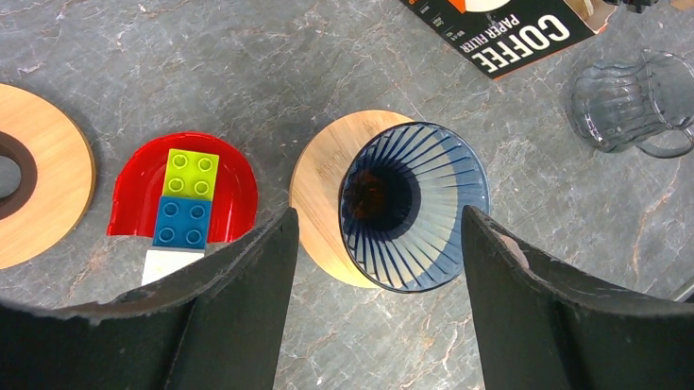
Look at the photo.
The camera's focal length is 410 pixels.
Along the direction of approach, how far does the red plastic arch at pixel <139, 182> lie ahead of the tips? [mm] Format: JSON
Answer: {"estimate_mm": 92}
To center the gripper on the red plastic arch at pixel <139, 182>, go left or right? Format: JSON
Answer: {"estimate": "left"}
